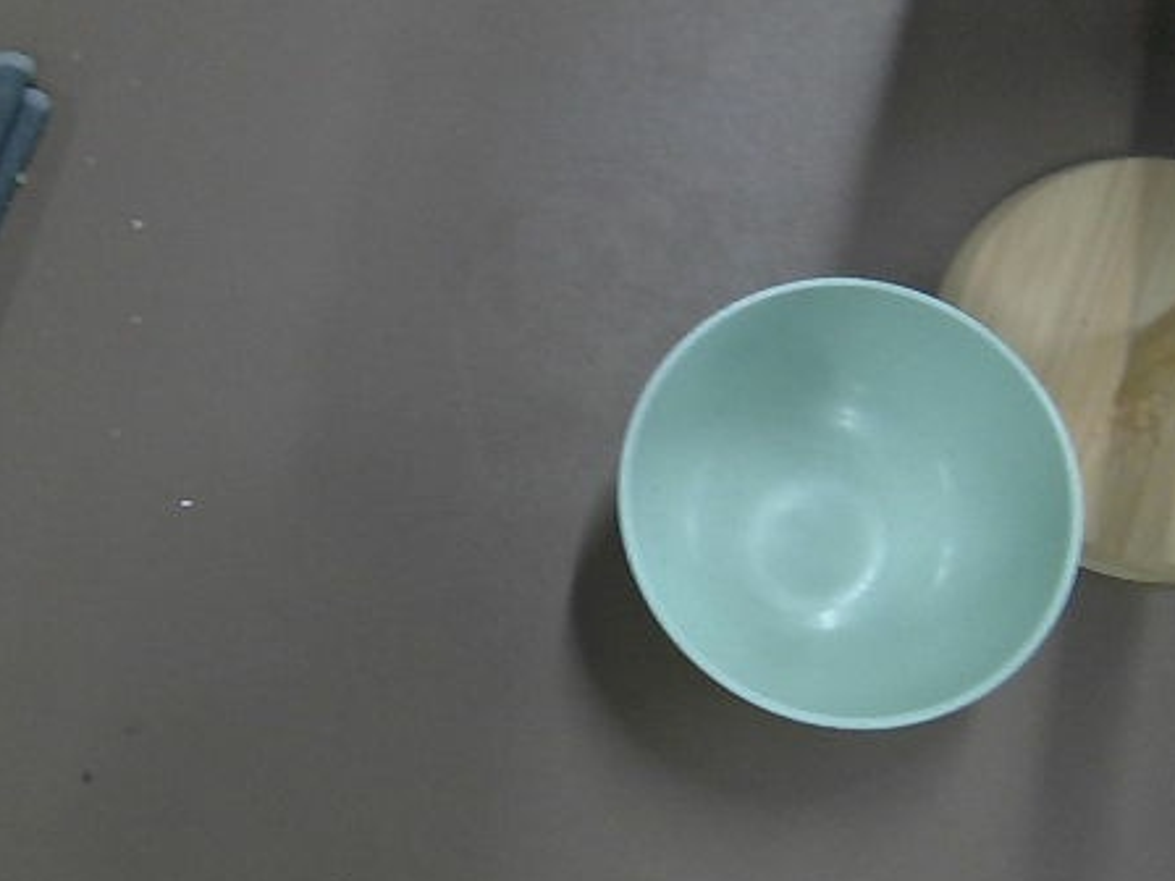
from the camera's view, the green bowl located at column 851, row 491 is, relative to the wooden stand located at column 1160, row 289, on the left.
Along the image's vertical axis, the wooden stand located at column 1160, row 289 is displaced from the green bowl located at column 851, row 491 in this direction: up.
